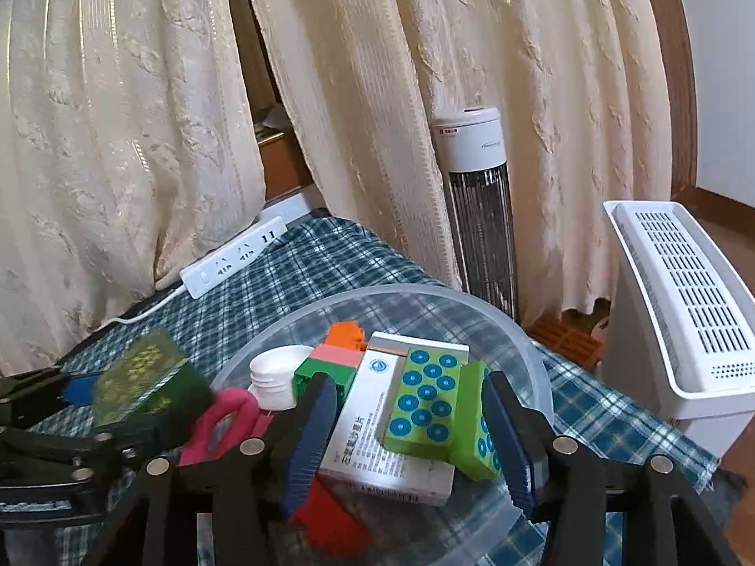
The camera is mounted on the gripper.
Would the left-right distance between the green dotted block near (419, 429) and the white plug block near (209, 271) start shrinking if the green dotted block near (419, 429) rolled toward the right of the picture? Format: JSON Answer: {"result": "no"}
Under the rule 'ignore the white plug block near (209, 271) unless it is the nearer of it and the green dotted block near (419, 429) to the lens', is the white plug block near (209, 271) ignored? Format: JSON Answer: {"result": "yes"}
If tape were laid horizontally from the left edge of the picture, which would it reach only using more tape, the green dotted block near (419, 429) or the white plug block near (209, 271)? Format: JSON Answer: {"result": "the green dotted block"}
